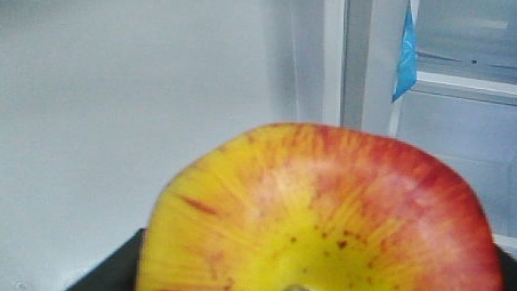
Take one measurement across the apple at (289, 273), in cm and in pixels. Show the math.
Actual size ≈ 5.9 cm
Edges: (138, 273), (500, 273)
Size in the image = 500 − 138 = 362 px
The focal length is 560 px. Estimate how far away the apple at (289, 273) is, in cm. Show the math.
Depth = focal length × actual size ÷ size in the image = 560 × 5.9 ÷ 362 = 9.1 cm
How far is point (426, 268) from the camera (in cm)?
8.9
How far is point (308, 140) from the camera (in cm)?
10.0
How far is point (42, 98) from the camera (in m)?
0.36
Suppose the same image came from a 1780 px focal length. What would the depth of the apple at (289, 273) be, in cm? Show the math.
Depth = focal length × actual size ÷ size in the image = 1780 × 5.9 ÷ 362 = 29.0 cm
